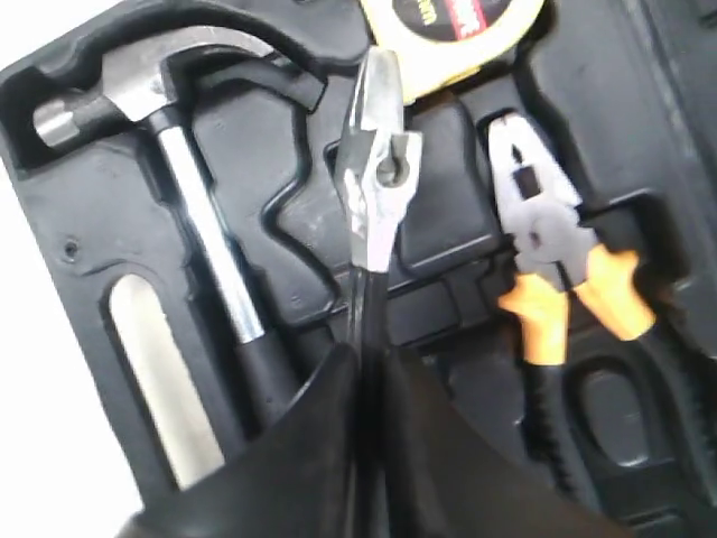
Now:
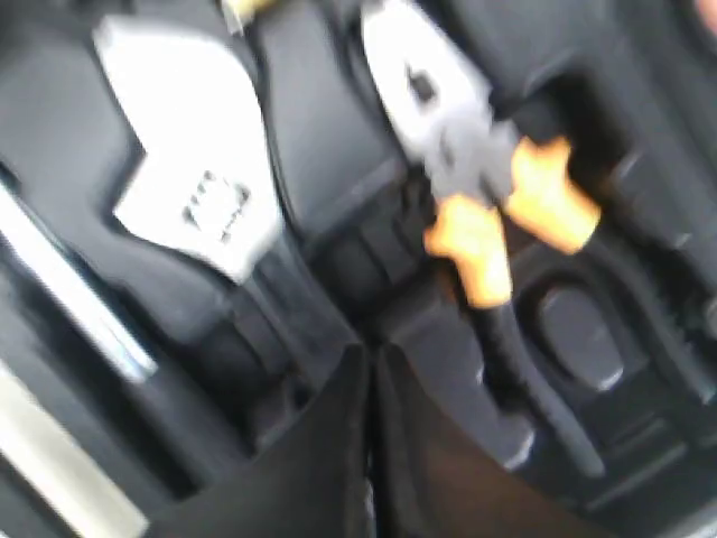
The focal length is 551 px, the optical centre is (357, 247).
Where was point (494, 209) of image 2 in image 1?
[564, 292]
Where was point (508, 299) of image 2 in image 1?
[558, 367]
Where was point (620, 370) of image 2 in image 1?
[644, 457]
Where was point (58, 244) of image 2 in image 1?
[227, 233]
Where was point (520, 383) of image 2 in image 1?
[551, 440]
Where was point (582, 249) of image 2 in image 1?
[633, 342]
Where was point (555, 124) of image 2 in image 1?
[633, 235]
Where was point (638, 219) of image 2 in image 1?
[684, 330]
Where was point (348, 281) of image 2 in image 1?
[429, 317]
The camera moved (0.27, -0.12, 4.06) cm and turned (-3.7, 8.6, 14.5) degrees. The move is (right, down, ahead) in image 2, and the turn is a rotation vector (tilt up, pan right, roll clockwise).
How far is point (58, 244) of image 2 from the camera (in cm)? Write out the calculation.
In image 1: (227, 233)
Lens distortion: small
With the camera's turn undone = (227, 233) rotated by (3.7, -8.6, -14.5) degrees = (132, 242)
Parallax in x = 132 − 58 = 74 px
Pixels from centre = 132 − 357 = -225 px
Depth = (focal length × move right − pixels from centre × move ahead) / parallax = (551 × 0.27 − (-225) × 4.06) / 74 = (148.77 − (-913.5)) / 74 = 1062.27 / 74 = 14.4 cm
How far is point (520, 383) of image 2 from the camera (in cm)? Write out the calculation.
In image 1: (551, 440)
Lens distortion: small
With the camera's turn undone = (551, 440) rotated by (3.7, -8.6, -14.5) degrees = (495, 353)
Parallax in y = 353 − 383 = -30 px
Pixels from centre = 353 − 247 = 106 px
Depth = (focal length × move down − pixels from centre × move ahead) / parallax = (551 × (-0.12) − 106 × 4.06) / (-30) = (-66.12 − 430.36) / (-30) = -496.48 / (-30) = 16.5 cm
